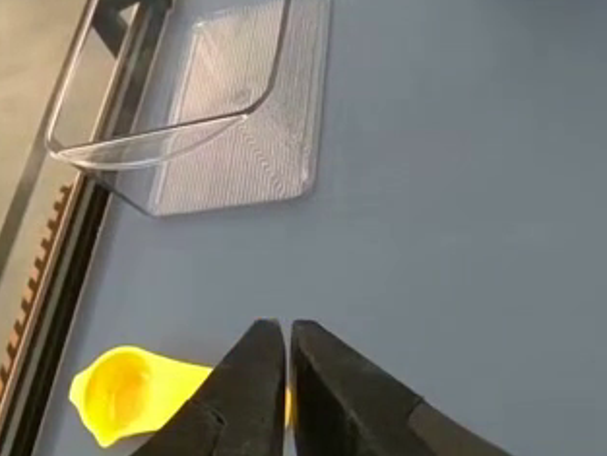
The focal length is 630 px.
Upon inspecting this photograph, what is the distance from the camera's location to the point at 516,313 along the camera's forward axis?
324 mm

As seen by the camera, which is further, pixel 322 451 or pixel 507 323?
pixel 507 323

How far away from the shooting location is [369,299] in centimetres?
35.4

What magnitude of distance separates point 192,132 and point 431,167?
0.477 ft

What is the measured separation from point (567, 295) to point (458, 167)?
0.318 feet

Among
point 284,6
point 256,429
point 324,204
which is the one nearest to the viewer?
point 256,429

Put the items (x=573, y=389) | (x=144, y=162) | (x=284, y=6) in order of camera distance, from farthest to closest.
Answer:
(x=284, y=6)
(x=144, y=162)
(x=573, y=389)

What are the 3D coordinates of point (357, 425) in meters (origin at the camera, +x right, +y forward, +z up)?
(0.006, 0.068, -0.021)

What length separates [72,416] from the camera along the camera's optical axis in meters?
0.380

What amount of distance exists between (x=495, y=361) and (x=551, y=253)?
0.210ft

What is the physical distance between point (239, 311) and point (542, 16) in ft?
0.875

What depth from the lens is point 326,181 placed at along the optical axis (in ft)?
1.333

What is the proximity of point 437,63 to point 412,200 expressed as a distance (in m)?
0.108

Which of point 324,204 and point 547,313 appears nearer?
point 547,313

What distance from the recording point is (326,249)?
38.0 centimetres

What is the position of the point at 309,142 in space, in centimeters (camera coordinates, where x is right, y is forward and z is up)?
(0.3, 42.9, 5.7)

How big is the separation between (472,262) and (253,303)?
126 millimetres

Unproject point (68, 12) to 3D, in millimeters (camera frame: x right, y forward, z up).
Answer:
(-923, 2385, 848)

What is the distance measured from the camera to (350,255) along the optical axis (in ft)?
1.224

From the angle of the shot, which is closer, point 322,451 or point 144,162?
point 322,451

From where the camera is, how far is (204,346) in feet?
1.224

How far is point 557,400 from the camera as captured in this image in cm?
29.8

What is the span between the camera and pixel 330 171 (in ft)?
1.345
